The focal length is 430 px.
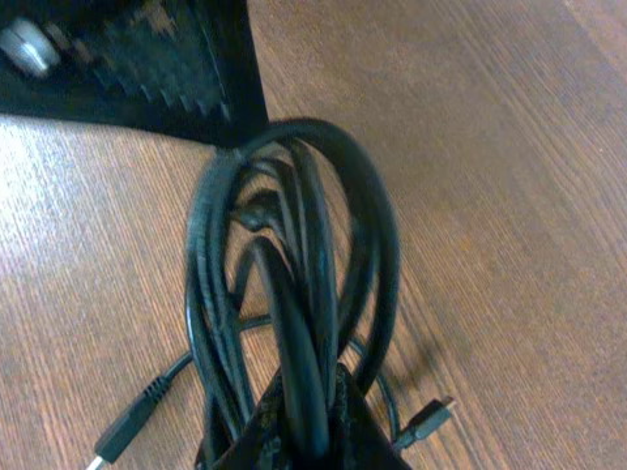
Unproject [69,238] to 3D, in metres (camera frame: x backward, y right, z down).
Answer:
(-0.245, -0.140, 0.002)

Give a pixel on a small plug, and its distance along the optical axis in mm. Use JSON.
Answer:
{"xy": [429, 418], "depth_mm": 225}

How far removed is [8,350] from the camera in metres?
0.22

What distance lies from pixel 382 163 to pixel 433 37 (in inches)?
4.64

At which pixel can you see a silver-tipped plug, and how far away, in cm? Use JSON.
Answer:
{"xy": [122, 431], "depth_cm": 21.3}

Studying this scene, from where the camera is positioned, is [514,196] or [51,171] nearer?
[51,171]

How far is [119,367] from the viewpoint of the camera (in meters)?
0.23

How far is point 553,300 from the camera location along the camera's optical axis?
259 millimetres

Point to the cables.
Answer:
(299, 235)

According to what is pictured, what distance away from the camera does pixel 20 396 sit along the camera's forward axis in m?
0.22

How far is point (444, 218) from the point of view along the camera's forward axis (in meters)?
0.27

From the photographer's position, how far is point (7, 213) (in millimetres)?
246

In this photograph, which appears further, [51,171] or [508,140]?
[508,140]

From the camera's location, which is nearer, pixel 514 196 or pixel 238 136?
pixel 238 136

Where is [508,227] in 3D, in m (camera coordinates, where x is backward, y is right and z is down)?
(-0.272, 0.127, -0.005)

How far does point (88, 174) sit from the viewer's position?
0.847ft

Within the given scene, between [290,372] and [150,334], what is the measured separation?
0.18 meters

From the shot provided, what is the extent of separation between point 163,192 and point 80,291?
0.07m

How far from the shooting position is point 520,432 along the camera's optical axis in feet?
0.77

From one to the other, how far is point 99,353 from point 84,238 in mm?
67
